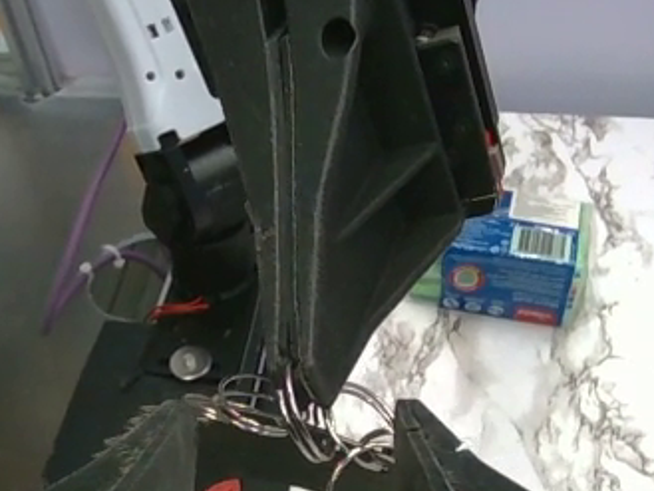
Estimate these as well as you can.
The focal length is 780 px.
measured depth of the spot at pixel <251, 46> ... 0.186 m.
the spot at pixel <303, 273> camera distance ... 0.167 m.
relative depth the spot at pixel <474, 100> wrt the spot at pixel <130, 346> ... -0.365 m.
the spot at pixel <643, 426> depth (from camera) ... 0.506 m.
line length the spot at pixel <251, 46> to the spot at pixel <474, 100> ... 0.060 m.
